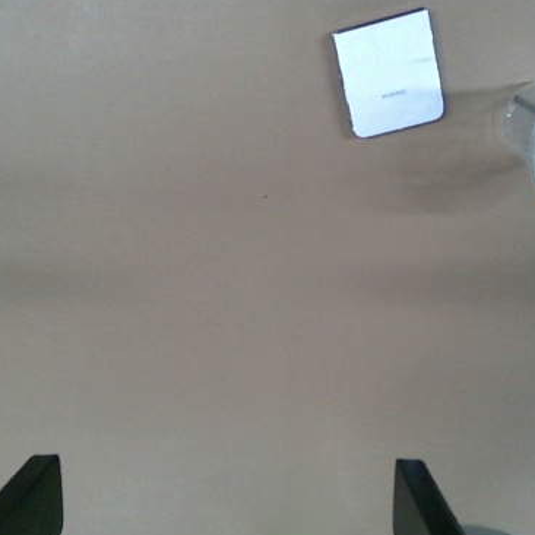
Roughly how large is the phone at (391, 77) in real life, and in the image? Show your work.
True size ~ 8.6 cm
Edge pixels: (379, 20), (403, 129)
Size in the image = sqrt((403 - 379)**2 + (129 - 20)**2) = 112 px
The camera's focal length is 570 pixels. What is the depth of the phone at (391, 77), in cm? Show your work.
Depth = focal length * true size / size in the image = 570 * 8.6 / 112 = 43.8 cm
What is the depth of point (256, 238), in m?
0.52
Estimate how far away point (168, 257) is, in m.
0.53
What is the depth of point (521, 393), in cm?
55.3
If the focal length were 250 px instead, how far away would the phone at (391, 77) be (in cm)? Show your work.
Depth = focal length * true size / size in the image = 250 * 8.6 / 112 = 19.2 cm
